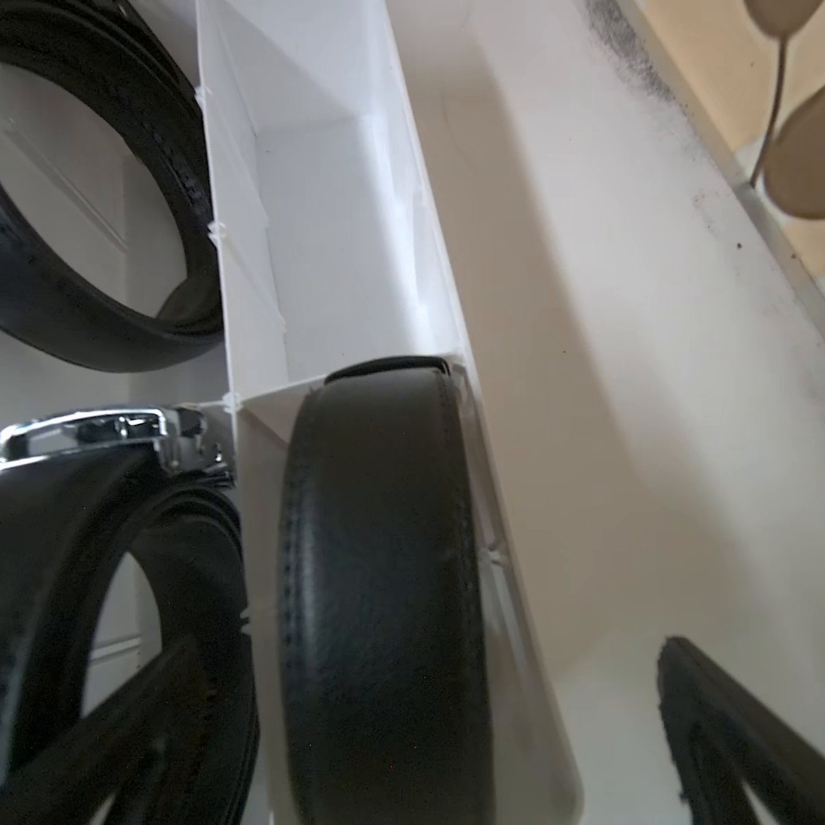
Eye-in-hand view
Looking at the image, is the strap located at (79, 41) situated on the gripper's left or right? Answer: left
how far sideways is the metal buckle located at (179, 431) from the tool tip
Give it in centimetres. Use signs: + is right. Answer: -6.6
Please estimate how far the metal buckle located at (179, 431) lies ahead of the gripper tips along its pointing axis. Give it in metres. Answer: 0.045
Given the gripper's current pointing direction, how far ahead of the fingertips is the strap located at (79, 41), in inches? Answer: 6.2
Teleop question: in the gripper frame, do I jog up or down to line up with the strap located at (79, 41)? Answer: up
